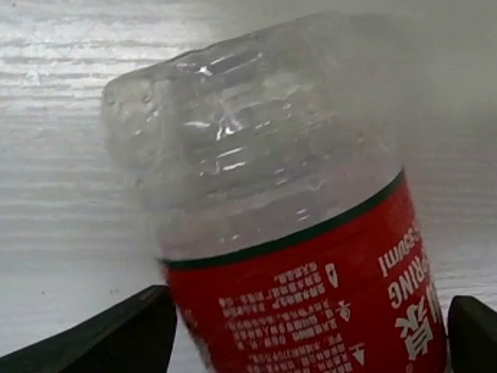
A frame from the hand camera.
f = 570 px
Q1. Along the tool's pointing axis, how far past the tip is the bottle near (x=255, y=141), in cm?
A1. About 1.3 centimeters.

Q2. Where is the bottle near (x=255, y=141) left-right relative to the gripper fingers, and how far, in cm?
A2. 1.1 centimeters left.

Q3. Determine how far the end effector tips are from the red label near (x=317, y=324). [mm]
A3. About 32 millimeters.

